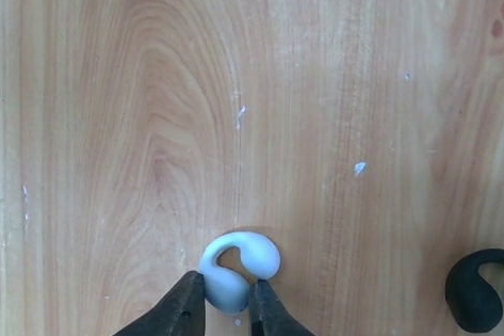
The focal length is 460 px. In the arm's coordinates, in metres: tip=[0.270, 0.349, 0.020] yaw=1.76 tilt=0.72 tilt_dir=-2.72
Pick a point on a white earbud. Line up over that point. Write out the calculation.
White earbud: at (243, 257)
Where the gripper would land: (226, 285)
Gap right in the picture ≈ 0.005 m
Gap up in the picture ≈ 0.009 m
Picture right, in the arm's axes = (cos(yaw), sin(yaw)) = (cos(1.76), sin(1.76)) = (-0.188, 0.982)
Picture up, in the arm's axes = (-sin(yaw), cos(yaw)) = (-0.982, -0.188)
Move = gap right × picture right + gap up × picture up = 0.005 × (-0.188, 0.982) + 0.009 × (-0.982, -0.188) = (-0.010, 0.003) m
Target = tip + move = (0.270, 0.349) + (-0.010, 0.003) = (0.260, 0.352) m
Length of the move = √((-0.010)² + 0.003²) = 0.010 m
Already lined up (within 0.02 m)? 0.010 < 0.02, so yes
